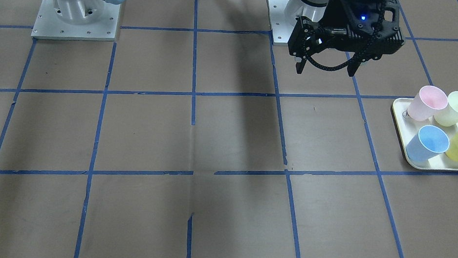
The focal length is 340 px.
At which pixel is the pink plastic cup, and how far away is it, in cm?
(429, 99), 94.2 cm
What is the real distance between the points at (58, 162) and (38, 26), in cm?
47.3
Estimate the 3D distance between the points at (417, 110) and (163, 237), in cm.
74.0
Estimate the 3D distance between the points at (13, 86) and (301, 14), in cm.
87.5
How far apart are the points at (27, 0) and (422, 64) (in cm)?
128.5
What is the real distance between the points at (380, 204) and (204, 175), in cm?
43.7
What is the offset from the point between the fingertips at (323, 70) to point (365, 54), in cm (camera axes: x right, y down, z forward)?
5.3, -1.8, -4.9
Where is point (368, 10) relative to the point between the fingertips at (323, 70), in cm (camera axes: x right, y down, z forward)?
0.8, -5.3, -16.2
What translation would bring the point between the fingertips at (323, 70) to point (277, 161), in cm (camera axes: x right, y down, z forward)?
-3.4, 19.2, 27.7
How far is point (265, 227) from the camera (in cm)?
79.5
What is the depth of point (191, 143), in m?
0.89
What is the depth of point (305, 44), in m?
0.56
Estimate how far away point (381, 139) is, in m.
0.92
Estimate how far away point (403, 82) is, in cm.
102.7
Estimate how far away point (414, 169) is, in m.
0.88
